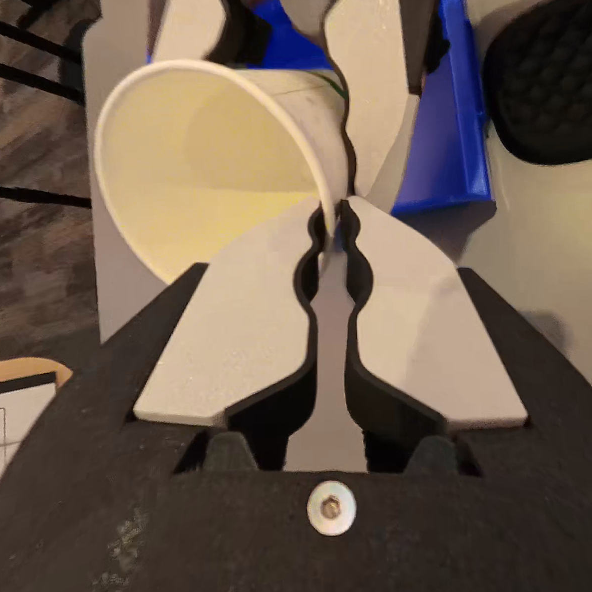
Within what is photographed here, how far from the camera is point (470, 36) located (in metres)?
0.265

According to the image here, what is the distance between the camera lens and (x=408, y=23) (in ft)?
0.372

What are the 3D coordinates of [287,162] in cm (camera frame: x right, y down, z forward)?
(-0.3, -5.4, 15.0)

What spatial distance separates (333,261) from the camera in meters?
0.394

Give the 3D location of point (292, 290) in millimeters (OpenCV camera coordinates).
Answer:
(0, -3, 90)

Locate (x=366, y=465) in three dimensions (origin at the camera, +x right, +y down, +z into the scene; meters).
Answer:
(0.068, 0.146, 0.393)

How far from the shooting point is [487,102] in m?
0.294

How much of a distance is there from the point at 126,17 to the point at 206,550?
718 mm

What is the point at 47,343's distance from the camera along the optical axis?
2165 millimetres

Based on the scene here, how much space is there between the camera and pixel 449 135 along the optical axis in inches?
12.42

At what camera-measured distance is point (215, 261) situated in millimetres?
99

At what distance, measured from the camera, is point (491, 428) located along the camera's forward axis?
0.213ft

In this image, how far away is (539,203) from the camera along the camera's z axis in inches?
11.24
